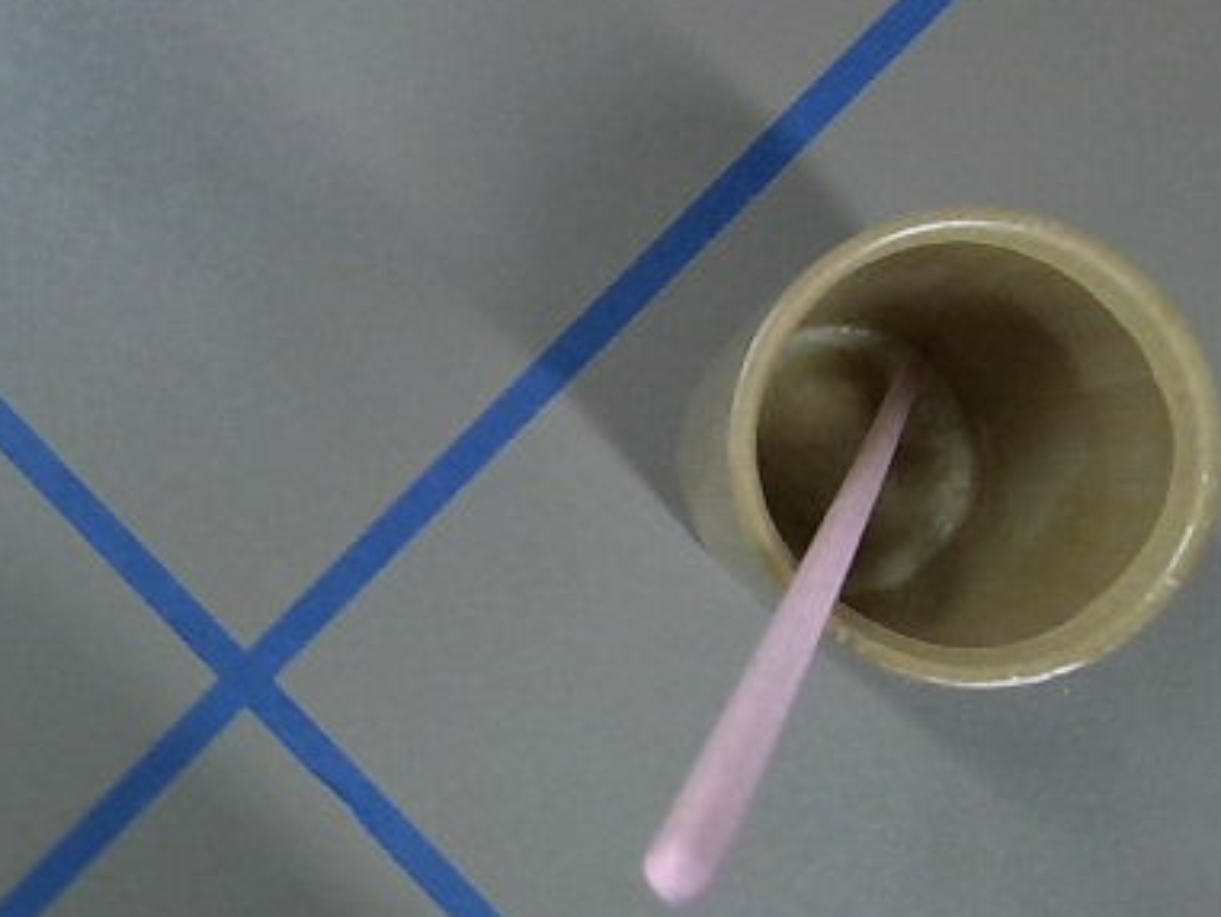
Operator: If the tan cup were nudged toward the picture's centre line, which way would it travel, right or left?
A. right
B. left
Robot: B. left
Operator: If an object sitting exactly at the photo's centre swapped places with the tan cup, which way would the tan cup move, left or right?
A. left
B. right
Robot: A. left
